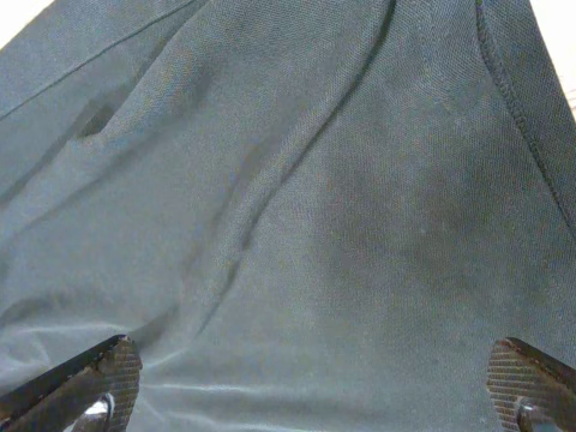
How far from the camera would you say the spot at pixel column 430, row 203 is? 17.0 centimetres.
When you look at this photo, can you tell me which of the two, the spot at pixel column 372, row 369 or the spot at pixel column 202, row 343, is positioned farther away from the camera that took it? The spot at pixel column 202, row 343.
Under 10 centimetres from the camera, the spot at pixel column 306, row 41? Write 1 for yes and 0 for no. 0
Which lies at a shorter distance from the camera: the spot at pixel column 319, row 55 or the spot at pixel column 65, row 60? The spot at pixel column 319, row 55.
Work out how far the spot at pixel column 411, row 168 is from the camera's viewpoint. 16.8 centimetres.
